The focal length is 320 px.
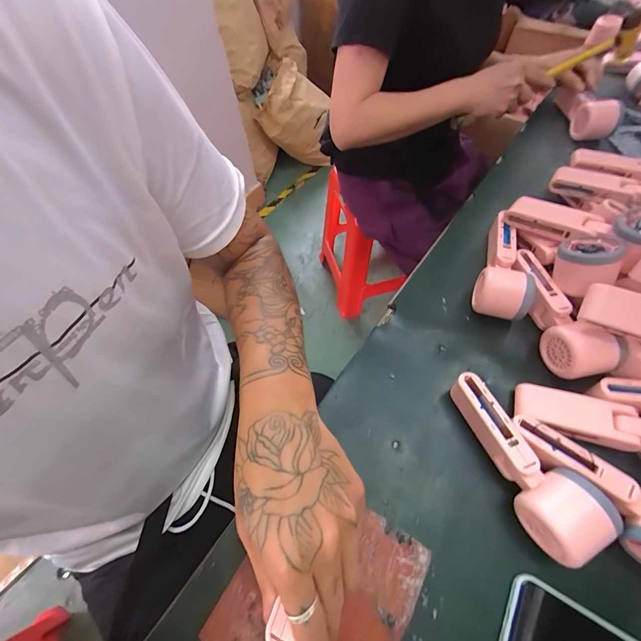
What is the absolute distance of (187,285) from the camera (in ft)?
1.066

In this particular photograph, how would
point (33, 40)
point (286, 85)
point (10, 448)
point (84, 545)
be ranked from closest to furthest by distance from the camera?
point (33, 40)
point (10, 448)
point (84, 545)
point (286, 85)

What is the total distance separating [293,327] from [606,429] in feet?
1.038

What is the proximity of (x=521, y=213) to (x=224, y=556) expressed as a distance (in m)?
0.519

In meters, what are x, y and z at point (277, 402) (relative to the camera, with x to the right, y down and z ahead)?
(-0.032, 0.061, 0.237)

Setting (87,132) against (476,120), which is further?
(476,120)

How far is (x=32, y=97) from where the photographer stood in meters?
0.165

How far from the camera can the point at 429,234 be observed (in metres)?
0.747

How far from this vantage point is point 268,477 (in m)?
0.203

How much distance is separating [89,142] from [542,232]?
1.557ft

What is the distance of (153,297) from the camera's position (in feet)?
0.900

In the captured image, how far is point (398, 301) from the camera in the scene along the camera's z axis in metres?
0.440

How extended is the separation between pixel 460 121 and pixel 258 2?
49.35 inches

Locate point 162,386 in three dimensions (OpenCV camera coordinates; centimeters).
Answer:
(-16.0, 6.6, 32.1)

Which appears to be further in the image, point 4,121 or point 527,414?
point 527,414

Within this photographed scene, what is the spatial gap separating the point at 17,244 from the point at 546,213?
51.6cm

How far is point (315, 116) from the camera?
1363 millimetres

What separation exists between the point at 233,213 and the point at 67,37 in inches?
6.32

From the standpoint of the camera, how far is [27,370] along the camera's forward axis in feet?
0.655

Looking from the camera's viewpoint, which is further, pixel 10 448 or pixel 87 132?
pixel 10 448

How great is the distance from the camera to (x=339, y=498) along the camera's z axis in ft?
0.672

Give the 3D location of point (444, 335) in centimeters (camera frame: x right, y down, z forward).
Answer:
(16.0, 2.0, 41.0)

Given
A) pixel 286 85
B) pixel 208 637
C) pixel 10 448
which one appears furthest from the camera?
pixel 286 85
